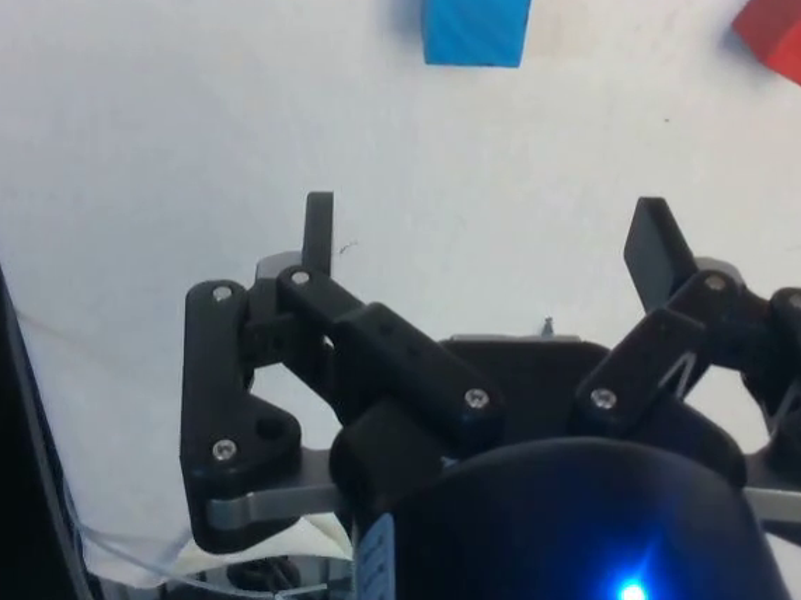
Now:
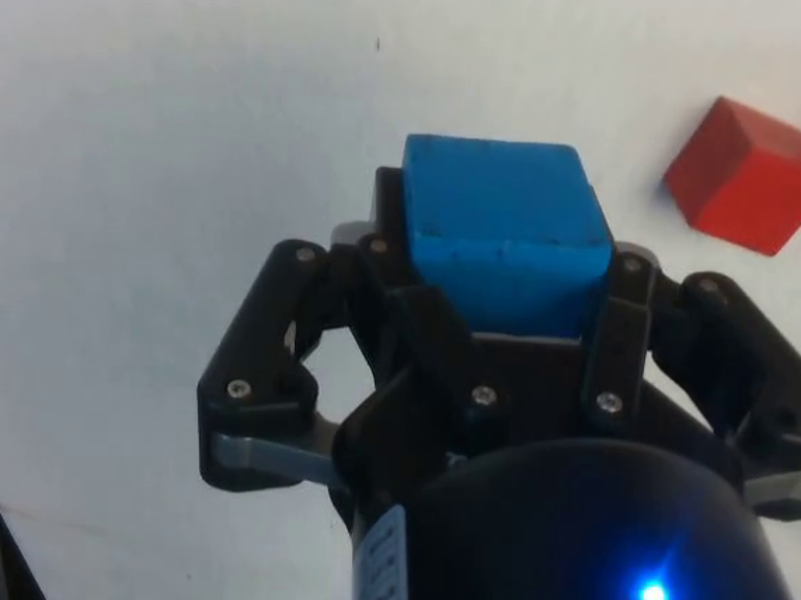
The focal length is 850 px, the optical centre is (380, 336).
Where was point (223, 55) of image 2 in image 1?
out of view
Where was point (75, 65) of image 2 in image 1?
out of view
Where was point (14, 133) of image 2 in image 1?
out of view
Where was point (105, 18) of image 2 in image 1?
out of view
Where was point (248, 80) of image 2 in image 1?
out of view
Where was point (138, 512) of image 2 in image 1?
[157, 337]
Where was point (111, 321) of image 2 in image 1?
[169, 120]
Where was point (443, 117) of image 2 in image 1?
out of view
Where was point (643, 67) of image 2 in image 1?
out of view
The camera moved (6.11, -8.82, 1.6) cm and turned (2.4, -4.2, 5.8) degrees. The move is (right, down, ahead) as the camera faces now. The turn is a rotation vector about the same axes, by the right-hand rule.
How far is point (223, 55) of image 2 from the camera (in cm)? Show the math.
In image 1: out of view, so can't triangulate
Depth by eye: about 40.6 cm
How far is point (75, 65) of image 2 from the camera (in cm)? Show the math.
In image 1: out of view, so can't triangulate
Depth by eye: about 41.0 cm
